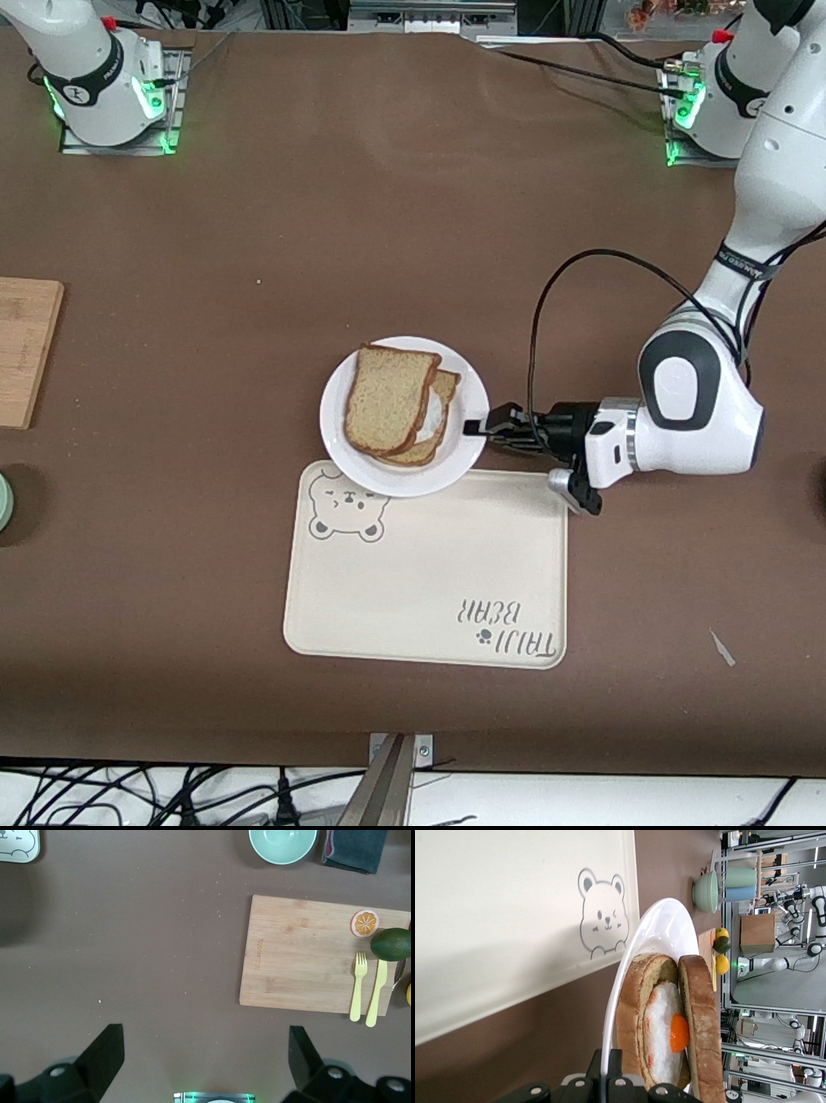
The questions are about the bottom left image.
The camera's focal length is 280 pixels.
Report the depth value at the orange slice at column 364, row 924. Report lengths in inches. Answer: Depth: 22.3 in.
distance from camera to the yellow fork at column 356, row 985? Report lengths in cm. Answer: The depth is 59.6 cm.
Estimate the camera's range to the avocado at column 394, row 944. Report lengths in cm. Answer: Roughly 52.5 cm from the viewpoint.
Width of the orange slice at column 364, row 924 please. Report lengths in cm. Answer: Somewhere near 5.8 cm.
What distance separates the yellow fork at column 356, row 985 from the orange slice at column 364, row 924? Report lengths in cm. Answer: approx 13.4 cm
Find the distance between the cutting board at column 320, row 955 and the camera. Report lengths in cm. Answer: Roughly 58.2 cm.
